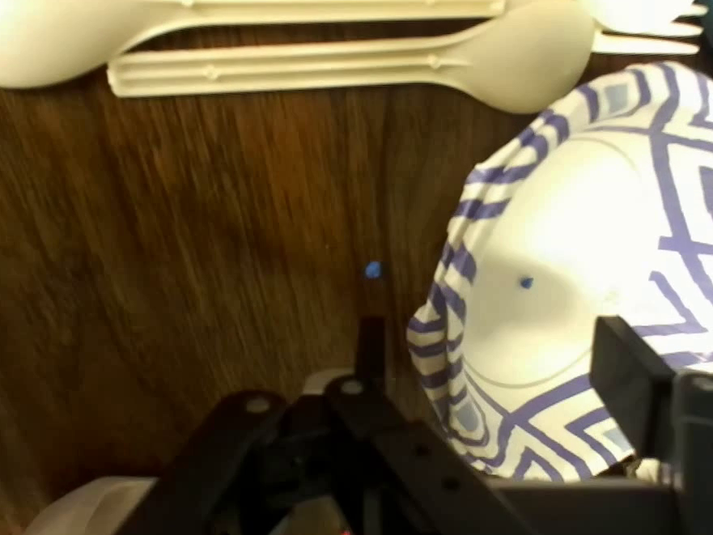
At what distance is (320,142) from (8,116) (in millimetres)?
78

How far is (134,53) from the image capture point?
147 millimetres

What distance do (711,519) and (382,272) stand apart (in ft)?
0.453

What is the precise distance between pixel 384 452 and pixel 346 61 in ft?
0.378

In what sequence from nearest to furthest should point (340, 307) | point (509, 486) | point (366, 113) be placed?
point (509, 486) < point (366, 113) < point (340, 307)

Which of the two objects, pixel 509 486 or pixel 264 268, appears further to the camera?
pixel 264 268

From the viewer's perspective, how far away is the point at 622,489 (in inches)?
3.62

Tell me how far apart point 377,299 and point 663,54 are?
5.48 inches

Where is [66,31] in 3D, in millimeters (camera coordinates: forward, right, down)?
(135, -64, -52)

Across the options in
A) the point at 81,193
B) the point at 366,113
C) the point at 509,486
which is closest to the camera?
the point at 509,486

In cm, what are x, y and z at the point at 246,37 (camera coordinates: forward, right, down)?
(15.7, -2.9, -6.0)

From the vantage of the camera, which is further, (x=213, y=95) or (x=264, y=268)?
(x=264, y=268)

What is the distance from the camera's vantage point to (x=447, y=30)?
175 millimetres

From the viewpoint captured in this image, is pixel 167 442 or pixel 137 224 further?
pixel 167 442

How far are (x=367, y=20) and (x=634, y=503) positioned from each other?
133 mm

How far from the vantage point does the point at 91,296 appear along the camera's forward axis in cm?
16.8

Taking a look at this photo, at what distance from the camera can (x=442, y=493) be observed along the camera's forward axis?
0.083m

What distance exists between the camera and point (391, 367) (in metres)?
0.222

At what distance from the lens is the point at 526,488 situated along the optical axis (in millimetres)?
93

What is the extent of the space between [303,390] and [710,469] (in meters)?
0.133

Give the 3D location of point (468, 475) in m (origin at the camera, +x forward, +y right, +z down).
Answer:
(0.088, 0.017, 0.031)

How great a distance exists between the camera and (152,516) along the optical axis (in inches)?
3.42

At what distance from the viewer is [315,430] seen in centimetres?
11.5
